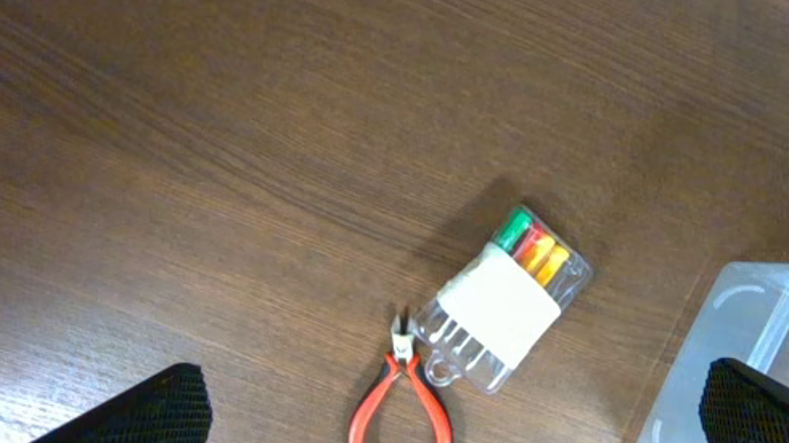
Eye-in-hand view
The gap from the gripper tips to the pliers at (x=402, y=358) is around 11 inches.
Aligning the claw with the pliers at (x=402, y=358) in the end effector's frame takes 2 inches left and 7 inches down.
